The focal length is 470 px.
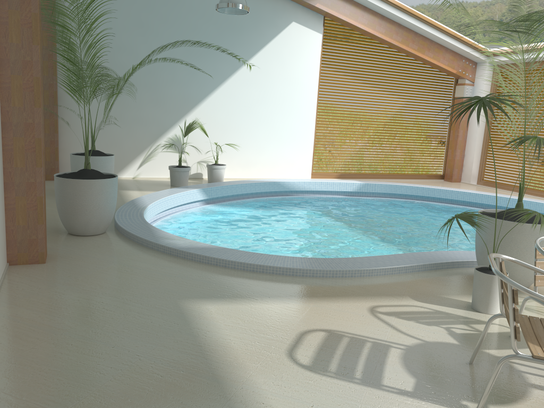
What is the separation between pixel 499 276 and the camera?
2322 millimetres

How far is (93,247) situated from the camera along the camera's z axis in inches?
187

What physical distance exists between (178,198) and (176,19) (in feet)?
12.7

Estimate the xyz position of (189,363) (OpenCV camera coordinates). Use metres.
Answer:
(-0.47, 0.91, 2.70)

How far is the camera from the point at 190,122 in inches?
363

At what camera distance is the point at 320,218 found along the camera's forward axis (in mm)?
8126

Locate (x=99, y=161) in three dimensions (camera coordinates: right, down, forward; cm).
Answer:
(-265, -65, 721)

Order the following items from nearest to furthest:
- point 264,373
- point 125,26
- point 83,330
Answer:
point 264,373, point 83,330, point 125,26

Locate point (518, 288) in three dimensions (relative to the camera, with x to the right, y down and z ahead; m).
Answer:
(1.17, 0.40, 2.23)

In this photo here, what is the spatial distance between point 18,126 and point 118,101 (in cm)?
546

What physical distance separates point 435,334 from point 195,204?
19.0ft

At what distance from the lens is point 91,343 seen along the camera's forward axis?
2844mm

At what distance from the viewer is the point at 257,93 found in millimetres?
10179

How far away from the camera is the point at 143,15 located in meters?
9.01

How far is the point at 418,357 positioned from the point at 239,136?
25.7 feet

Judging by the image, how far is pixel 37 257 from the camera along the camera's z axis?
13.7 feet

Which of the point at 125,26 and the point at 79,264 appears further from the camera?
the point at 125,26

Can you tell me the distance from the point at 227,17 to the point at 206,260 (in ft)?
22.1

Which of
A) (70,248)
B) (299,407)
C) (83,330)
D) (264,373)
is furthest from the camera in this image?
(70,248)

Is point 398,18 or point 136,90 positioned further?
point 398,18

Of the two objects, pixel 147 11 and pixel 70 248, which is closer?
pixel 70 248

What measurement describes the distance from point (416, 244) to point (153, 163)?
18.1 ft

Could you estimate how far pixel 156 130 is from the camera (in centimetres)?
952
